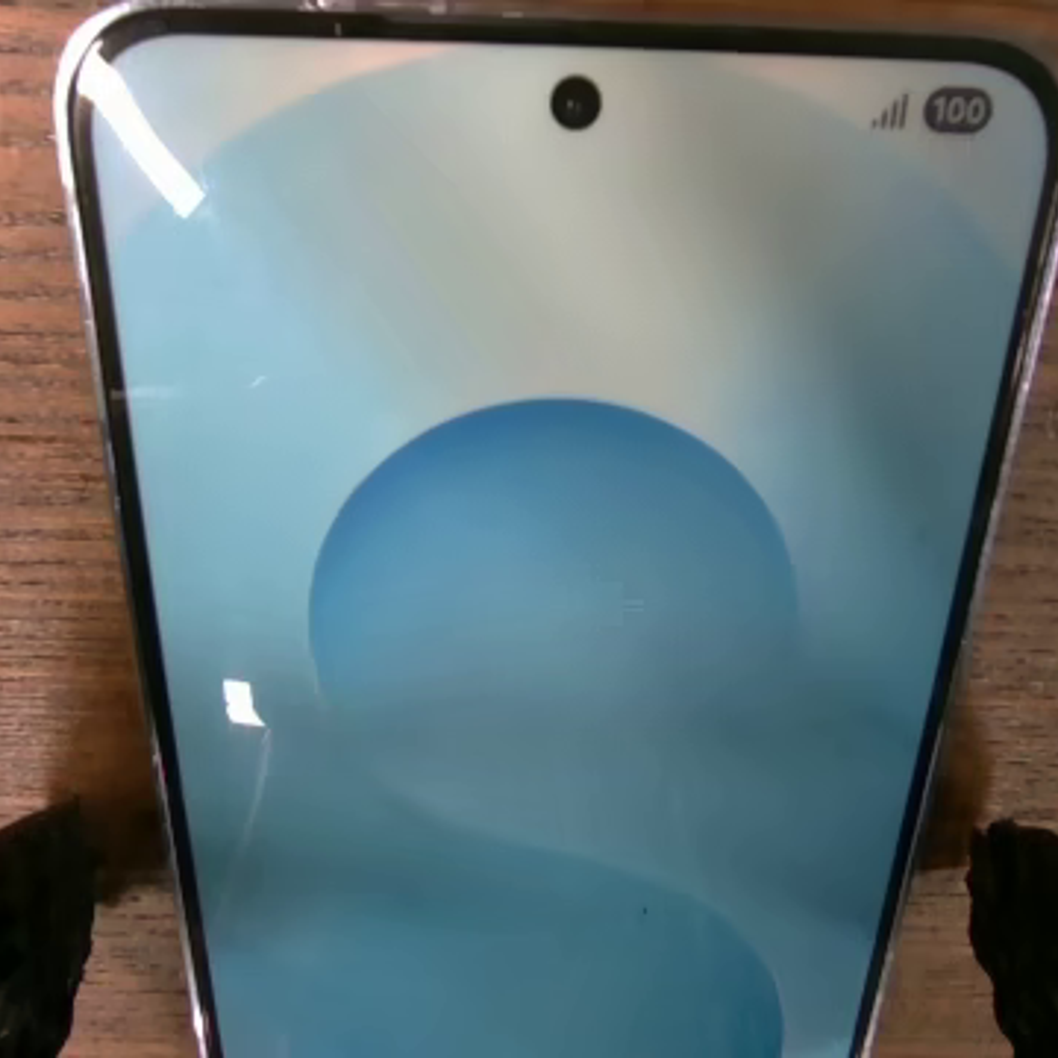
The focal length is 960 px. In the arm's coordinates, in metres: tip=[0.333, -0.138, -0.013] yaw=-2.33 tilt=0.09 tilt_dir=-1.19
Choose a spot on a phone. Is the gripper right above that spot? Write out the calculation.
Phone: at (565, 292)
Where the gripper would land: (541, 869)
Offset right in the picture ≈ 0.001 m
Offset up in the picture ≈ 0.057 m
Picture right, in the arm's axes = (cos(yaw), sin(yaw)) = (cos(-2.33), sin(-2.33)) = (-0.688, -0.725)
Picture up, in the arm's axes = (-sin(yaw), cos(yaw)) = (0.725, -0.688)
Move = offset right × picture right + offset up × picture up = 0.001 × (-0.688, -0.725) + 0.057 × (0.725, -0.688) = (0.041, -0.040) m
Goal = tip + move = (0.333, -0.138) + (0.041, -0.040) = (0.374, -0.178) m
Length of the move = √(0.041² + (-0.040)²) = 0.057 m
Lined up (within 0.02 m)? 0.057 ≥ 0.02, so no
